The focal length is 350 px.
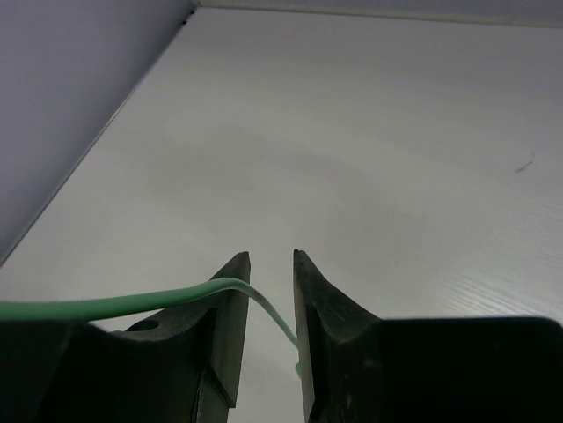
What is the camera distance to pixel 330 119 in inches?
18.13

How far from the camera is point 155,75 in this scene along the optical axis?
66.9 centimetres

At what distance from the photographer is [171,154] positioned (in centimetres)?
54.8

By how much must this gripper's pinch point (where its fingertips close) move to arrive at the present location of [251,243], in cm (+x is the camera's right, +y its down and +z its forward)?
(-3.4, 1.7, 27.3)

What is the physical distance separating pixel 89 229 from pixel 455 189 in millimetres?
519

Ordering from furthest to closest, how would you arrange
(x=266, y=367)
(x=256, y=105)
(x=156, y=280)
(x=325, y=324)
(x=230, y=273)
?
(x=256, y=105) → (x=156, y=280) → (x=266, y=367) → (x=230, y=273) → (x=325, y=324)

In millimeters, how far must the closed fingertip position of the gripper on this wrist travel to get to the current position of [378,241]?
240

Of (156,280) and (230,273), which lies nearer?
(230,273)

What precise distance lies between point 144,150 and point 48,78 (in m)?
0.228

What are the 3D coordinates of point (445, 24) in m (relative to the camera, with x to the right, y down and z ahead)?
(0.218, -0.254, 0.461)

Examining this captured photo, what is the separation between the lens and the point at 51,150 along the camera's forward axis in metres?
0.649

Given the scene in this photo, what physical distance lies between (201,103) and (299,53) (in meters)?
0.178

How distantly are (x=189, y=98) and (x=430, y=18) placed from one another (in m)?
0.391

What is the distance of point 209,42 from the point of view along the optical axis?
64.9cm

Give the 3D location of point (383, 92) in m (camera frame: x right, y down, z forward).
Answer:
(0.129, -0.158, 0.448)

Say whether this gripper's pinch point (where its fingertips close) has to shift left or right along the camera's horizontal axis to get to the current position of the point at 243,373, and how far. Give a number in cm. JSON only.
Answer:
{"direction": "left", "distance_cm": 3.6}

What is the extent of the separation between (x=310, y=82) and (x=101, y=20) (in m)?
0.438

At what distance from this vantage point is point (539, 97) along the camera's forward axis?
0.369 metres

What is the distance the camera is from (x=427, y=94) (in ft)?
1.384

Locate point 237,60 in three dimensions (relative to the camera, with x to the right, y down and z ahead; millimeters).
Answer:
(-77, -262, 592)

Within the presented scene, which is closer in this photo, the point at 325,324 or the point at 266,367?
the point at 325,324

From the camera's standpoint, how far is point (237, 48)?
24.01 inches

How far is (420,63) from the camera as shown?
1.465 ft

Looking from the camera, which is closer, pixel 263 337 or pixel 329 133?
pixel 263 337

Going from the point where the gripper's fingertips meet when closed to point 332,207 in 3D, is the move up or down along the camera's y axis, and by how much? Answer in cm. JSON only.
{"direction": "up", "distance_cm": 2.7}

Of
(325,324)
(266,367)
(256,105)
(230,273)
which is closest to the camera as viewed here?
(325,324)

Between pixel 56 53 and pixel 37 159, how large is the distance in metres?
0.194
